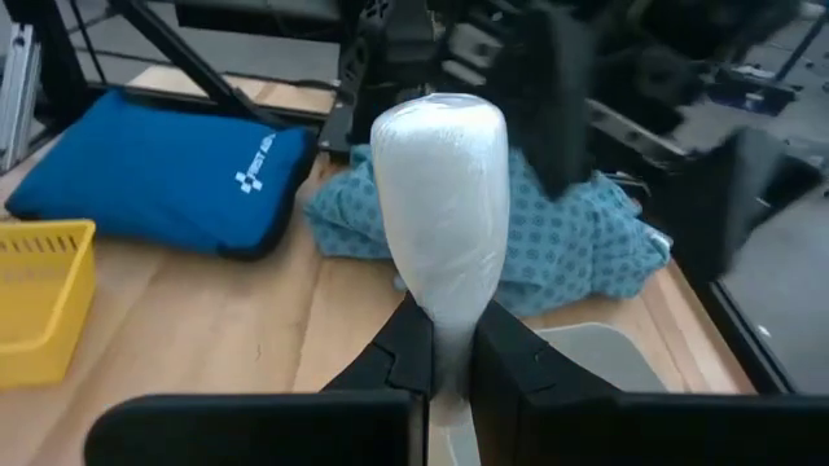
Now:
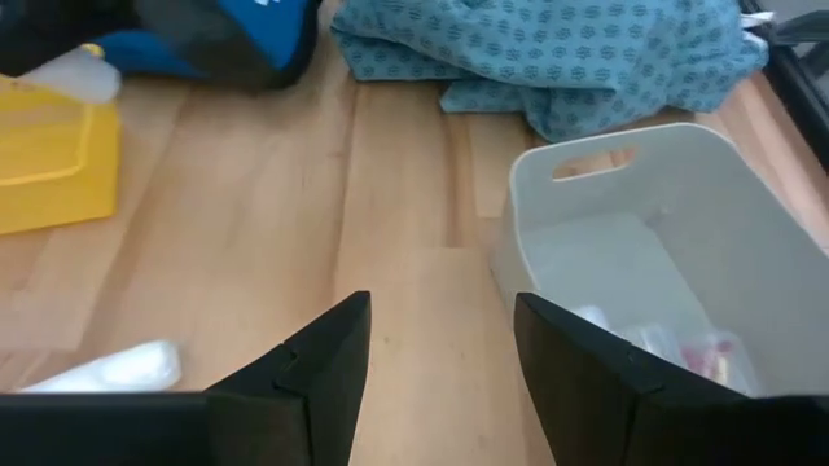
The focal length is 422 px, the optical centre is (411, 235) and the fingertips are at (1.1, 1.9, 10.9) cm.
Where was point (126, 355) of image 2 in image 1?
out of view
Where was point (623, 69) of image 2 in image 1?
[546, 268]
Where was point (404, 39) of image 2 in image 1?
[363, 229]
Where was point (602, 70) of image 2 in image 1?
[529, 268]
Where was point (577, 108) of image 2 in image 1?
[511, 295]
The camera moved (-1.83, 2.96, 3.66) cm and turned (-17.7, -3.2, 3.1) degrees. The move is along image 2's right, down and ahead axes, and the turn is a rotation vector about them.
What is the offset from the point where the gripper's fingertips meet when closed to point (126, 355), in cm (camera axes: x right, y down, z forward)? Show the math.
Same point in image 1: out of view, so can't triangulate
Estimated depth ≈ 21.4 cm
Right of the camera ≈ -14.6 cm
Down from the camera ≈ 6.2 cm
From the fingertips = (right, down, depth) - fingertips = (-14.6, 6.2, 21.4) - (1.1, 1.9, 10.9) = (-15.7, 4.3, 10.5) cm
Between the fingers? no
